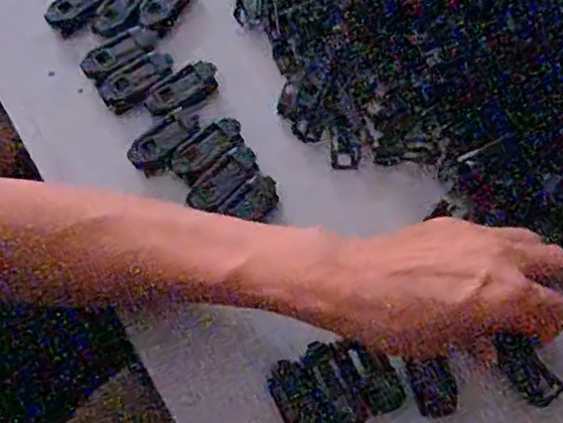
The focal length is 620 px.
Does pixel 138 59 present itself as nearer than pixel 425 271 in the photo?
No

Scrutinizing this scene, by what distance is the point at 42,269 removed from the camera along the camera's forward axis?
11.67 inches

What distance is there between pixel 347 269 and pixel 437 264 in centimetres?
4.3

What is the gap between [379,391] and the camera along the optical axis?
348mm

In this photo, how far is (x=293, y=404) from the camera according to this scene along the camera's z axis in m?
0.349

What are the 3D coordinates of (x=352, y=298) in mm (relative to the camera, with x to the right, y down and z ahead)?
(34, 42, 295)

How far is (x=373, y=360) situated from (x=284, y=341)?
0.167ft

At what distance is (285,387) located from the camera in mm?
349

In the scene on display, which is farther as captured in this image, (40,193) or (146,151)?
(146,151)

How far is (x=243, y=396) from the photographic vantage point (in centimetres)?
34.8

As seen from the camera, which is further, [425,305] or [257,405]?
[257,405]

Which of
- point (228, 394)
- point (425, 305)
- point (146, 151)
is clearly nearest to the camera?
point (425, 305)

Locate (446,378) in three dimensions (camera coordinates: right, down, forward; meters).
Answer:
(0.093, 0.093, 0.347)

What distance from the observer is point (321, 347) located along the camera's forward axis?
34.9 cm

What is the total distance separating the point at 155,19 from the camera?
412mm

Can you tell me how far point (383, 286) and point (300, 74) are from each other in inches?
6.67

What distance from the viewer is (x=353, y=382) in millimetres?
349

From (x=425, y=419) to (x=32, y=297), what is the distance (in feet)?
0.717

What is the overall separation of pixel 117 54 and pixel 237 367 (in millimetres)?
215

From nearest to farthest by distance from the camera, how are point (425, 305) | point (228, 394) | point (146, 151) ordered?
point (425, 305), point (228, 394), point (146, 151)

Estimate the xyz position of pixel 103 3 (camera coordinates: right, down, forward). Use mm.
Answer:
(-120, -140, 412)

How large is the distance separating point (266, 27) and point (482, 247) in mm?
213

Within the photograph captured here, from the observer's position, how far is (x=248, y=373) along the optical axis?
34.8 centimetres
